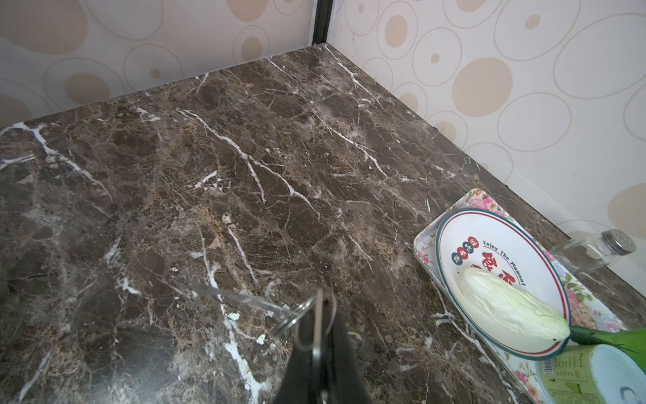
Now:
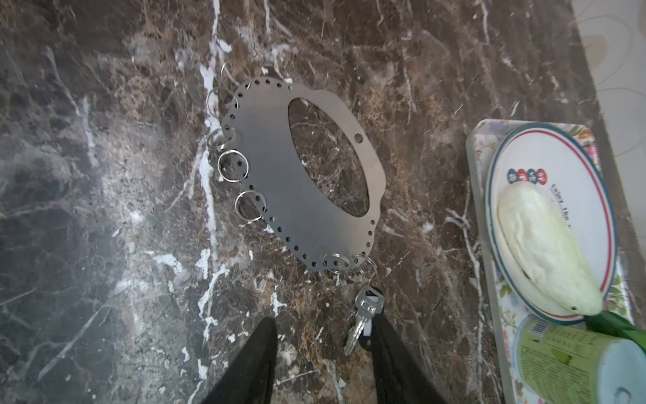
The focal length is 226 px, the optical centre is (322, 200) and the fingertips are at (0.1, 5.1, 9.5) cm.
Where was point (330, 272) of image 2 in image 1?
out of view
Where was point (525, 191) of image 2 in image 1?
[469, 279]
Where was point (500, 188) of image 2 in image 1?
[454, 272]
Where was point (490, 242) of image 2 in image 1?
[472, 322]
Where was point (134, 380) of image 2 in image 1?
out of view
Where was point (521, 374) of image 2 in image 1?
out of view
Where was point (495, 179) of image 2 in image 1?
[445, 270]
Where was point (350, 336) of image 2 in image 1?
out of view
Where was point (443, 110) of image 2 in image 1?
[388, 244]
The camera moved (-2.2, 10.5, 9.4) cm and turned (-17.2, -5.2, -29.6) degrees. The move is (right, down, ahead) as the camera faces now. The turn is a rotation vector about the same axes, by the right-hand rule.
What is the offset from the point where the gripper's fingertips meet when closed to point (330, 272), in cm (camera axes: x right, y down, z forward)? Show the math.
In image 1: out of view, so can't triangulate
Depth: about 19.2 cm
Right of the camera: about 0.8 cm
Down from the camera: about 5.7 cm
Offset = (right, down, depth) - fingertips = (0.8, 5.7, 19.2) - (0.1, 5.1, 9.5) = (0.7, 0.6, 9.7) cm
If I closed now, would that point be between the fingertips? no
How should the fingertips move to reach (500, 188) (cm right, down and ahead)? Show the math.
In image 1: (454, 272)
Lens distortion: small
With the camera's turn undone = (454, 272) rotated by (17.2, 5.2, 29.6) degrees = (434, 264)
Disparity in y = 264 - 188 = 76 px
Pixels from centre = 264 - 200 = 64 px
Depth = (focal length * move down - pixels from centre * move ahead) / disparity = (226 * 10.5 - 64 * 9.4) / 76 = (2373 - 601.6) / 76 = 1771.4 / 76 = 23.3 cm
Right of the camera = (x - centre x) * depth / focal length = (500 - 322) * 23.3 / 226 = 18.4 cm
Down from the camera = (y - centre y) * depth / focal length = (188 - 200) * 23.3 / 226 = -1.2 cm
Offset = (right, down, depth) - fingertips = (18.4, -1.2, 23.3) - (0.1, 5.1, 9.5) = (18.3, -6.3, 13.8) cm
If I closed now, would that point be between the fingertips? no
